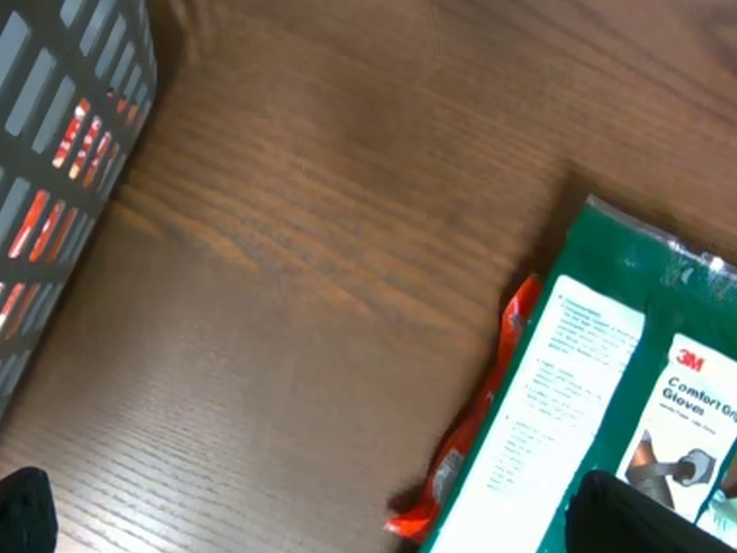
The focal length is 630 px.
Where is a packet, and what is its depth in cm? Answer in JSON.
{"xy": [662, 338], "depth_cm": 33.0}
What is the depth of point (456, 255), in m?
0.377
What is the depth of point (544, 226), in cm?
38.0
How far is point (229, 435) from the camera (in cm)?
36.4
